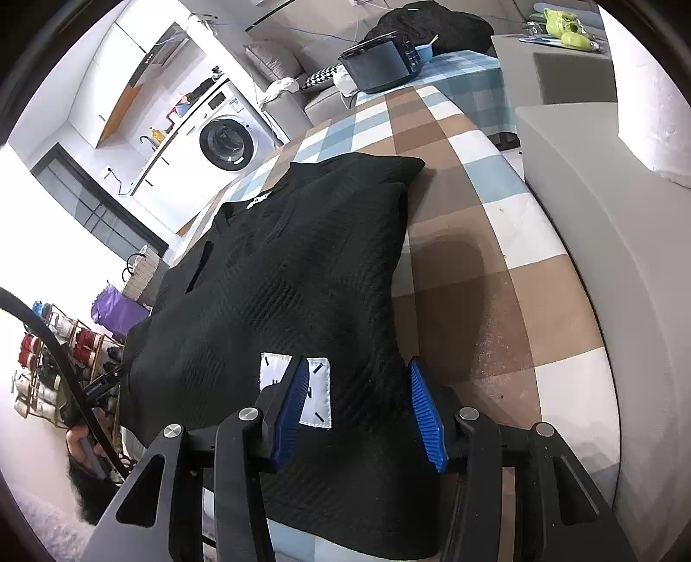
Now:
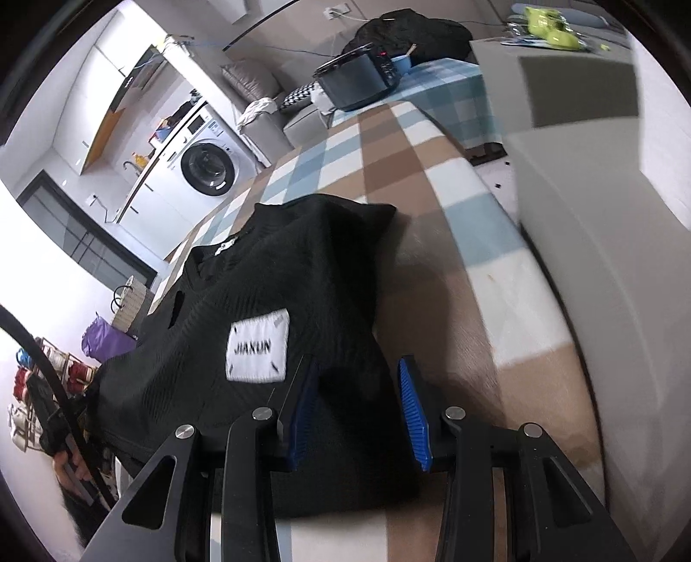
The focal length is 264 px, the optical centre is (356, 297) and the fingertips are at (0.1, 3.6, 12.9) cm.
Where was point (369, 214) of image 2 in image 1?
[402, 167]
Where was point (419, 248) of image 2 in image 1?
[444, 192]
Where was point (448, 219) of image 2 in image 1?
[468, 173]
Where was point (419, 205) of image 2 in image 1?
[443, 162]
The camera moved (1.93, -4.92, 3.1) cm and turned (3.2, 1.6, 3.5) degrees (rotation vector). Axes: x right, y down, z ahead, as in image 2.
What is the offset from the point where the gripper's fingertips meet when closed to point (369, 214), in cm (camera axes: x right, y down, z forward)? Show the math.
Same point in image 1: (402, 167)
Lens distortion: too large to triangulate
Estimated depth ≈ 20.2 cm
Right of the camera ≈ 1.1 cm
Down from the camera ≈ -6.6 cm
Offset = (right, down, depth) − fingertips = (1.1, -6.6, 20.2) − (0.1, 3.6, 12.9) = (1.0, -10.2, 7.3) cm
Between the fingers? no
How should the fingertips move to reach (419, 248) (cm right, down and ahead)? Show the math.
Same point in image 1: (444, 192)
Lens distortion: too large to triangulate
Estimated depth ≈ 18.0 cm
Right of the camera ≈ 4.5 cm
Down from the camera ≈ -3.4 cm
Offset = (right, down, depth) − fingertips = (4.5, -3.4, 18.0) − (0.1, 3.6, 12.9) = (4.4, -7.0, 5.1) cm
Between the fingers? no
